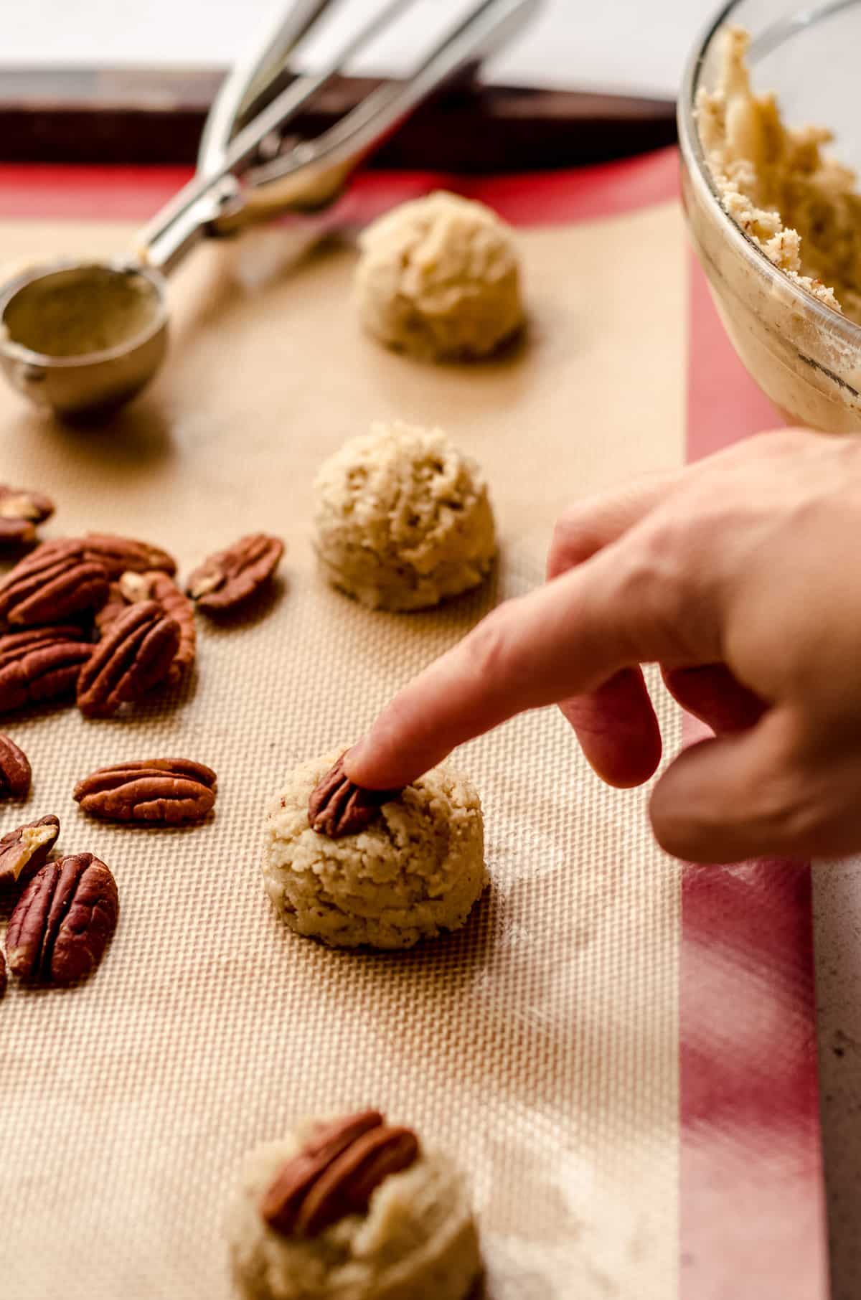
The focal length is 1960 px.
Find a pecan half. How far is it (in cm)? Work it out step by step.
Pixel: (337, 1174)
Edge pixels: (267, 1222), (409, 1128)
Apparent span = √((409 - 267)² + (1222 - 1128)²) = 170 px
True span ≈ 2.9 cm
Distance = focal length · true span / apparent span = 1960 · 2.9 / 170 = 33.4 cm
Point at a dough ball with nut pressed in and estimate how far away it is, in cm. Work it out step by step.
Pixel: (377, 864)
Edge pixels: (263, 874), (481, 853)
Apparent span = √((481 - 263)² + (874 - 853)²) = 219 px
True span ≈ 4.3 cm
Distance = focal length · true span / apparent span = 1960 · 4.3 / 219 = 38.5 cm
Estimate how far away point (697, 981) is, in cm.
38.0
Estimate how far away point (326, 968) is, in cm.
38.7
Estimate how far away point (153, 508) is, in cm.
49.5
